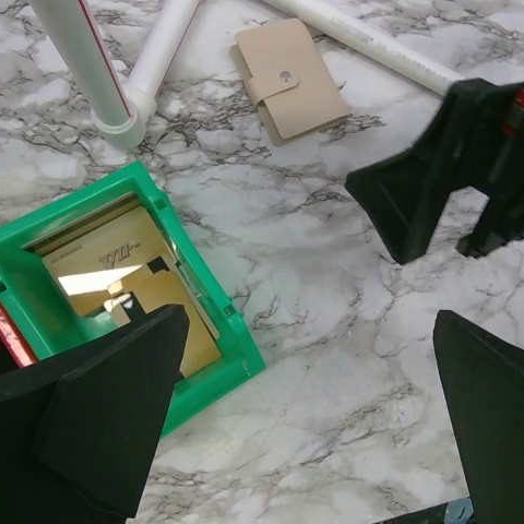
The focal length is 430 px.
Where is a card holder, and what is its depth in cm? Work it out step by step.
Pixel: (293, 90)
Edges: (262, 27), (312, 129)
Apparent size = sqrt((312 - 262)^2 + (129 - 27)^2) = 114 px
True size ≈ 10.4 cm
Depth = focal length * true size / apparent size = 430 * 10.4 / 114 = 39.2 cm
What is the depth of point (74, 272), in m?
0.33
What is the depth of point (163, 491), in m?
0.35
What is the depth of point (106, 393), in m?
0.10
